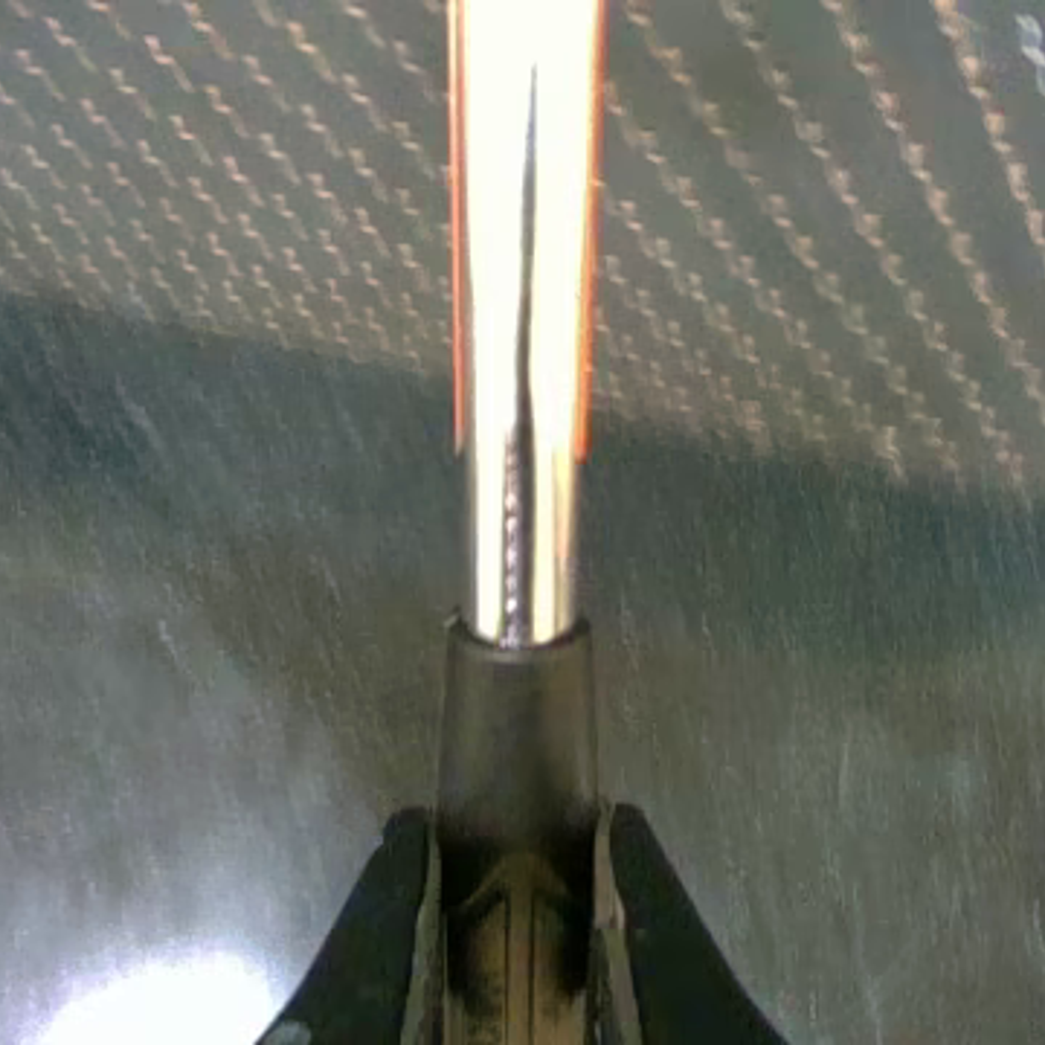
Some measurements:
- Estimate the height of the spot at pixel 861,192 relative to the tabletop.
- Its height is 113 millimeters.
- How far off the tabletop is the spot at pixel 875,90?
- Its height is 145 millimeters.
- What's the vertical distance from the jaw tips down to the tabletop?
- I'd estimate 221 millimeters.
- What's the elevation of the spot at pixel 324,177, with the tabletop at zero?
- It's 83 millimeters up.
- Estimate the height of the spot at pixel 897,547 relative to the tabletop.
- It's 0 millimeters up.
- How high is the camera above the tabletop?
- The camera is at 324 millimeters.
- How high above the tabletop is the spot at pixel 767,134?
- Its height is 127 millimeters.
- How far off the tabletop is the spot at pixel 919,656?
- It's 0 millimeters up.
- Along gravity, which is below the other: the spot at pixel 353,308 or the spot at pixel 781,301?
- It's the spot at pixel 353,308.
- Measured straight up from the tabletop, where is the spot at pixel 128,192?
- It's 63 millimeters up.
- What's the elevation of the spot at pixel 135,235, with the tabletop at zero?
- It's 41 millimeters up.
